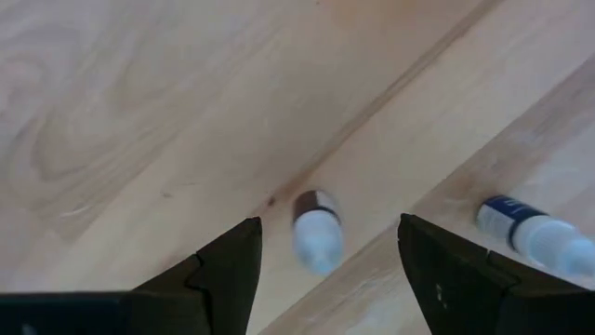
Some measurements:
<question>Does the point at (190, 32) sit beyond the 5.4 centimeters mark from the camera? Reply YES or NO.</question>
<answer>YES</answer>
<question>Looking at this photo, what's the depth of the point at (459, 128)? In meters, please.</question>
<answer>0.132</answer>
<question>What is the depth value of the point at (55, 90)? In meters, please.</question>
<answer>0.124</answer>
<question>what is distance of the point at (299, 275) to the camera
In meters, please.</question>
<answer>0.143</answer>
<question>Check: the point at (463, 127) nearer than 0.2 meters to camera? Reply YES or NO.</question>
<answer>YES</answer>
